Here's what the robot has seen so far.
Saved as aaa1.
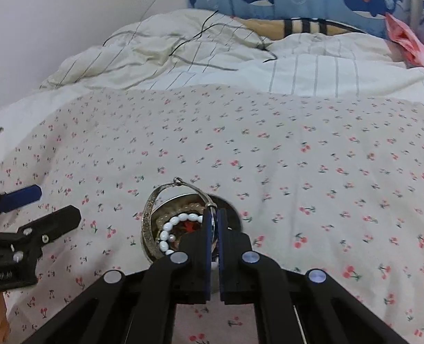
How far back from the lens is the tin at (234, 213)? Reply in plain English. Roughly 20.4 centimeters from the viewpoint.
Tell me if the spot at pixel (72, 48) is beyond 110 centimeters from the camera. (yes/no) no
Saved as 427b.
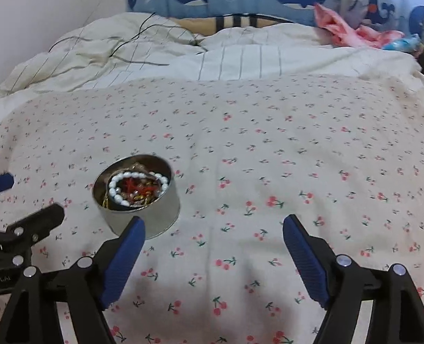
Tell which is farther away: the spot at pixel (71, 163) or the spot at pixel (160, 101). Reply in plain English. The spot at pixel (160, 101).
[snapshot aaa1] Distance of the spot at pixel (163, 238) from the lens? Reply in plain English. Close to 18.8 centimeters.
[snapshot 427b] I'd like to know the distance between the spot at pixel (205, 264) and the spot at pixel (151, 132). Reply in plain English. That's roughly 25.9 centimeters.
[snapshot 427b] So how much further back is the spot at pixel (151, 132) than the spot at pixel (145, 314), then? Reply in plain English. About 20.7 centimeters further away.
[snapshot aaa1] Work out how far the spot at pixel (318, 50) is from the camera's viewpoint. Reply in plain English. The depth is 54.3 centimeters.
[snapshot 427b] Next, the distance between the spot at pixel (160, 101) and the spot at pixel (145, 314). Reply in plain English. Estimated: 39.8 centimeters.
